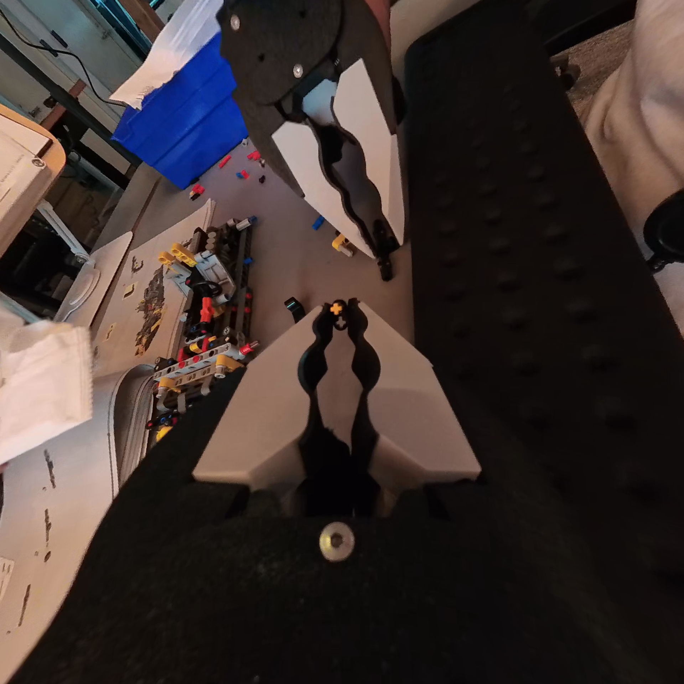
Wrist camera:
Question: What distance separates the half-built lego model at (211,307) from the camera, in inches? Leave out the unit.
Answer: 9.4

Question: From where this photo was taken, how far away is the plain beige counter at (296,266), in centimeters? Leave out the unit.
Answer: 25.6

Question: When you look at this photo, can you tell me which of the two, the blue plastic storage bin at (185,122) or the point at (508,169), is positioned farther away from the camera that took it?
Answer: blue plastic storage bin at (185,122)

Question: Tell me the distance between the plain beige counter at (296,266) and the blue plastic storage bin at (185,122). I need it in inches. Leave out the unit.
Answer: 13.2

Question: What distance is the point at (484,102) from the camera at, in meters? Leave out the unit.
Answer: 0.198

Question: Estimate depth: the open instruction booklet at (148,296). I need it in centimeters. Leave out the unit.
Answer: 37.0

